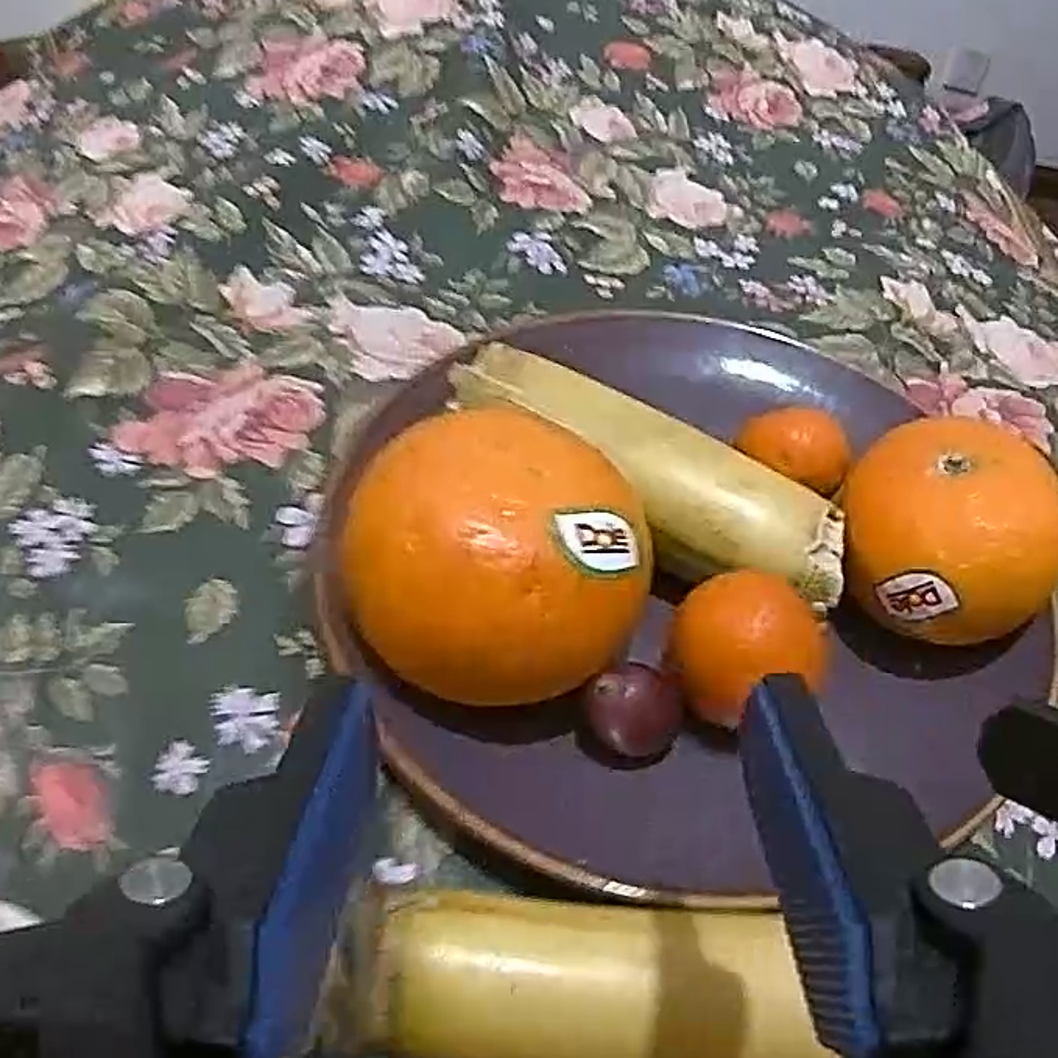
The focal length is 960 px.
False or true: from the camera, it is false that the tiny mandarin at column 795, row 451 is right of the sticker at column 597, row 543?
A) false
B) true
A) false
If the photo were rotated 180 degrees, would the tiny mandarin at column 795, row 451 be to the right or left of the dark grape at column 631, row 711?
A) left
B) right
A) left
Going from the top of the image toward the bottom, which do you get to later: the dark grape at column 631, row 711 or the yellow banana at column 608, row 988?
A) the yellow banana
B) the dark grape
A) the yellow banana
If the photo were flipped upside down, which of the dark grape at column 631, row 711 or the yellow banana at column 608, row 988 would end up nearer the bottom edge?
A) the yellow banana
B) the dark grape
B) the dark grape
